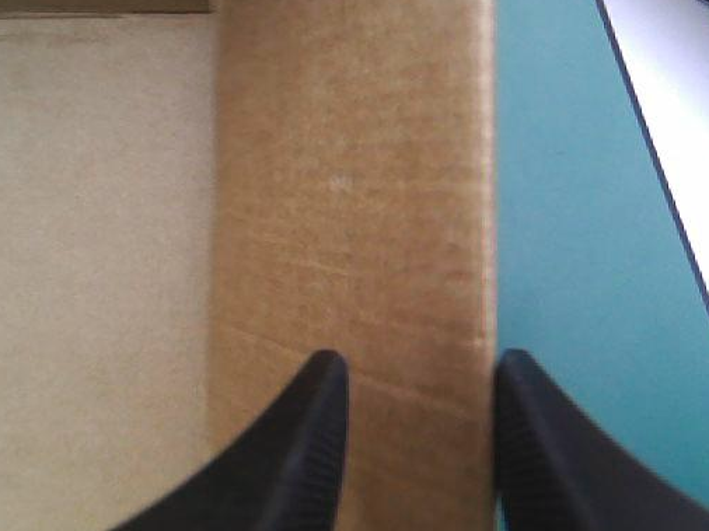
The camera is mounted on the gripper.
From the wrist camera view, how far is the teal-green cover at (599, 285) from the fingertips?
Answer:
12 centimetres.
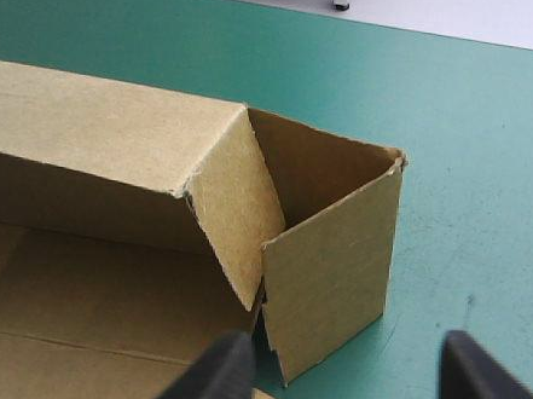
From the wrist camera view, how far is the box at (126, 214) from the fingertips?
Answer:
38 centimetres.
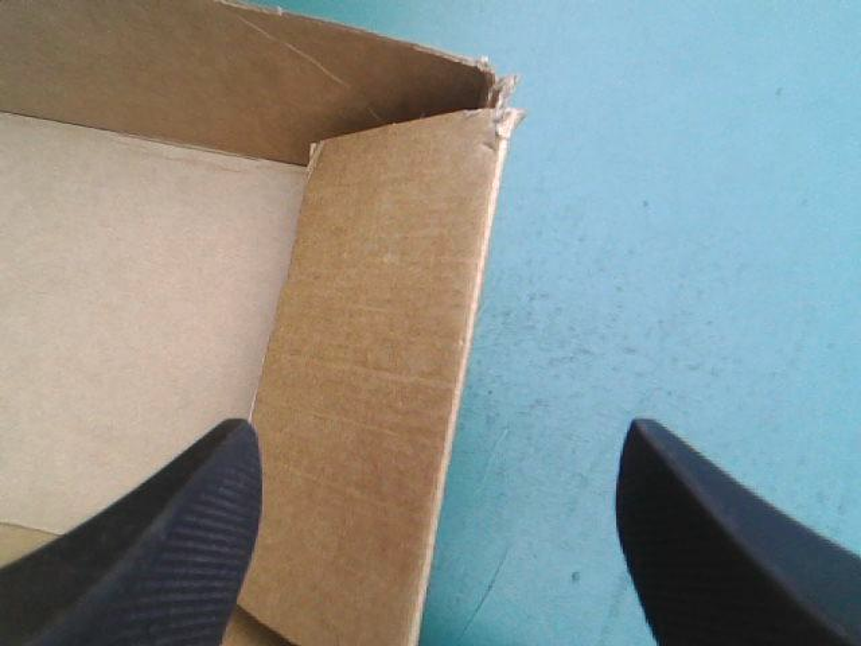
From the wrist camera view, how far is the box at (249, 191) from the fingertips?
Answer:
22 centimetres.
